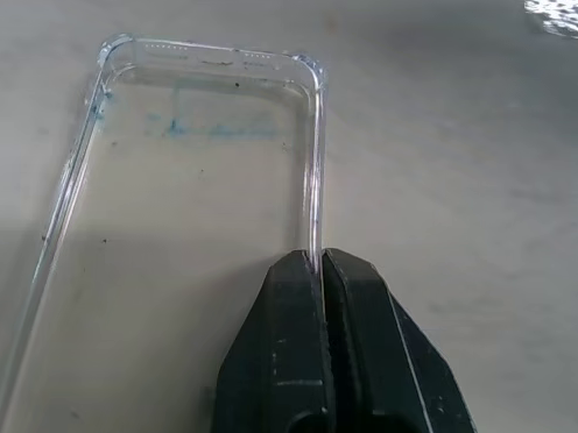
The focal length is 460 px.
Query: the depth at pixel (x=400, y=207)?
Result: The depth is 115 millimetres.
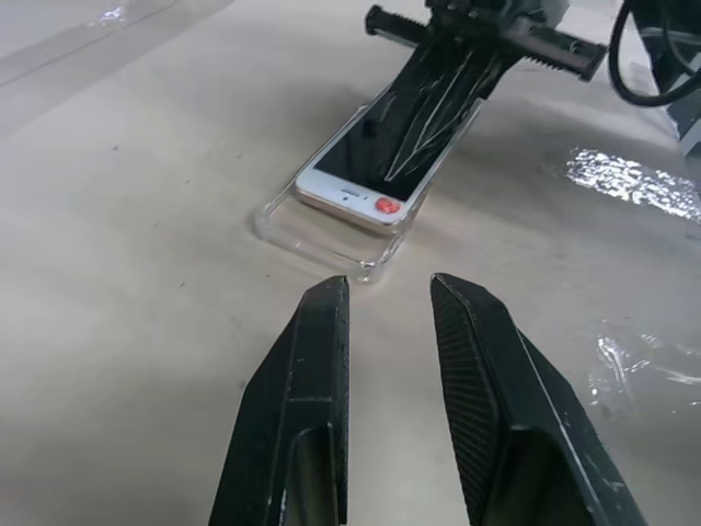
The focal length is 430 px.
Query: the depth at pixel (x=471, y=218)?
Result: The depth is 211 millimetres.
